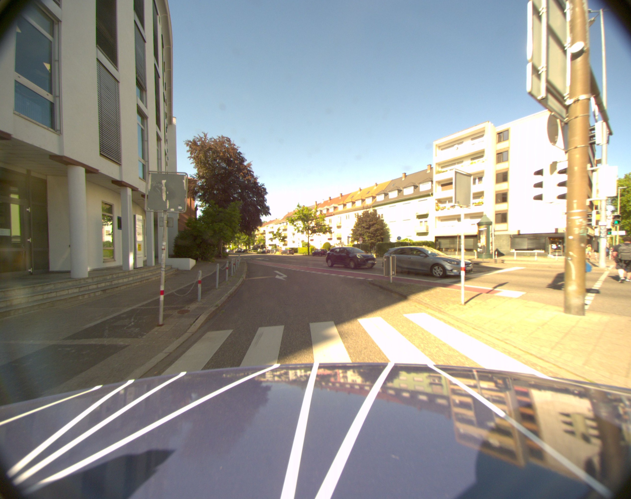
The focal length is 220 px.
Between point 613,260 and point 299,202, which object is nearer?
point 613,260

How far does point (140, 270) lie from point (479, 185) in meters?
37.7

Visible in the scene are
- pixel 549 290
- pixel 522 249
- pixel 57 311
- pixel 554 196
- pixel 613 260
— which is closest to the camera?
pixel 554 196

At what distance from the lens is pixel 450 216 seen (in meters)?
34.5

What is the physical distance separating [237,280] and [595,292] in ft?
44.8

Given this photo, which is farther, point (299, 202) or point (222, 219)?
point (299, 202)

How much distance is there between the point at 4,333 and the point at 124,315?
1.74 m

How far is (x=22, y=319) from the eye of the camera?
15.8 feet

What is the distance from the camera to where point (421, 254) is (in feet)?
38.5

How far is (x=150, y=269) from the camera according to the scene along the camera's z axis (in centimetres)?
1117

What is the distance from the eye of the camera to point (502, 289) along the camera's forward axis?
7.67m

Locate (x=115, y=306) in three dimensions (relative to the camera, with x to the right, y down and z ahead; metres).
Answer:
(-5.62, 1.51, 6.19)

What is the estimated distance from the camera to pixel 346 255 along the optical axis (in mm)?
15226

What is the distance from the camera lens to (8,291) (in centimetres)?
556

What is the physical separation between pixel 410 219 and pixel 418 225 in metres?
2.20

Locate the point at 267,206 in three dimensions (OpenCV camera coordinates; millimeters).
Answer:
(-7995, -7327, 35983)

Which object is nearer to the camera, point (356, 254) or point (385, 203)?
point (356, 254)

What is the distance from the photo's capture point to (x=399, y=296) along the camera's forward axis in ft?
21.6

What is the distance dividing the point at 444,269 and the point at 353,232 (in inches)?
1352

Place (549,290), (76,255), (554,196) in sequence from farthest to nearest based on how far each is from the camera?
(549,290) → (76,255) → (554,196)

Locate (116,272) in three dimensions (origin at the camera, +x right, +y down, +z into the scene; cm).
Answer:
(-873, 89, 965)

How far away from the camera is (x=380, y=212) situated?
149 feet

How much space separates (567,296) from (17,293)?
1233 centimetres
